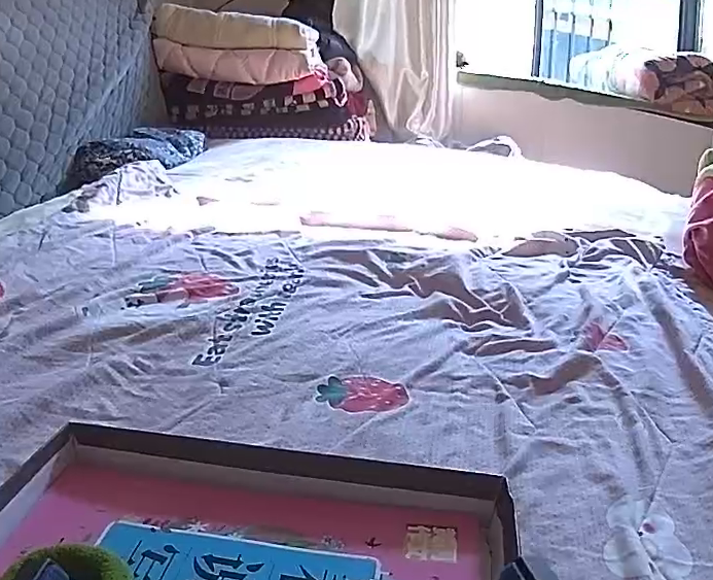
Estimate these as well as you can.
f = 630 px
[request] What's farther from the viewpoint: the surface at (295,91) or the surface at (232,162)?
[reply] the surface at (295,91)
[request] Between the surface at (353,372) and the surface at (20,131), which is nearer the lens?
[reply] the surface at (353,372)
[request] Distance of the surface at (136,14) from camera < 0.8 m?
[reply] no
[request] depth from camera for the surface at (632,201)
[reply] 1.30 m
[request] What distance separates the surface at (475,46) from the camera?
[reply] 3.22 m
